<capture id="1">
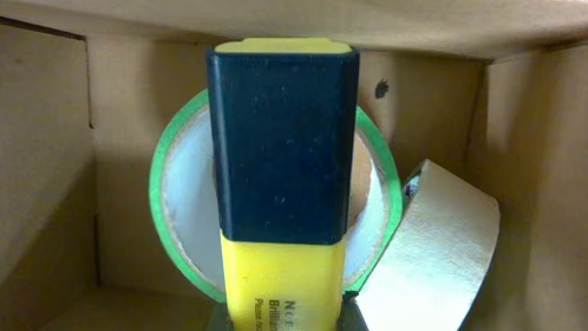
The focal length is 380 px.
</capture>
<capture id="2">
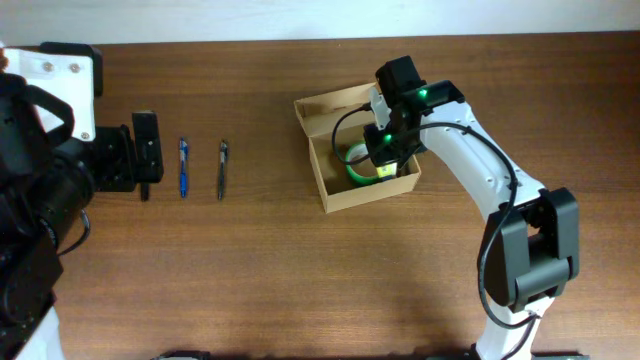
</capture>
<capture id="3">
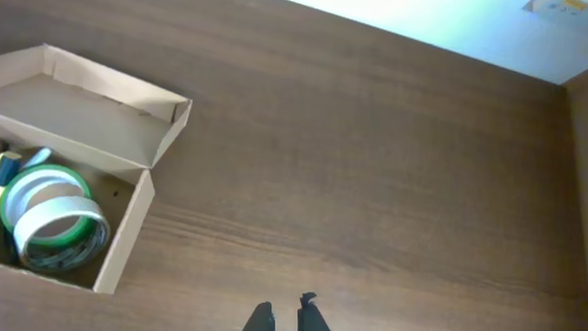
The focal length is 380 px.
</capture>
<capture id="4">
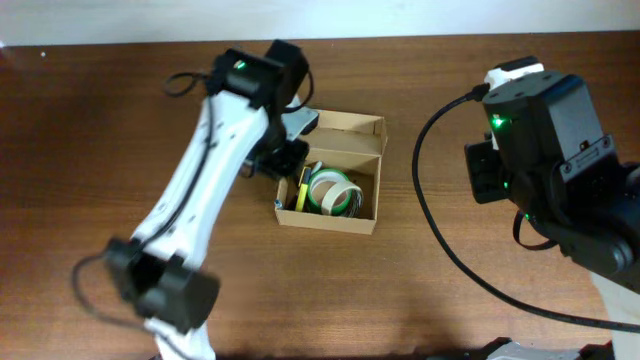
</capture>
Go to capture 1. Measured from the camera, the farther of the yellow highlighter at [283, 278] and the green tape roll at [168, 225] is the green tape roll.
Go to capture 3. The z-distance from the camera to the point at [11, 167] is 402 millimeters.
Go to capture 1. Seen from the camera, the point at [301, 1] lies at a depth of 93 millimeters.
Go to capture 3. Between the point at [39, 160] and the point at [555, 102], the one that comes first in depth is the point at [39, 160].
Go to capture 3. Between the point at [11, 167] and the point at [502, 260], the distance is 687 millimeters.
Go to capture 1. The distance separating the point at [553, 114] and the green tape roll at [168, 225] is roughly 128 millimeters.
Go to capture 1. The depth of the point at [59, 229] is 178 millimeters.
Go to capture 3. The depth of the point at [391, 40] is 698 millimeters.
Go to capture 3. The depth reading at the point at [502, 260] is 611 millimeters.
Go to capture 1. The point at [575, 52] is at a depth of 101 millimeters.
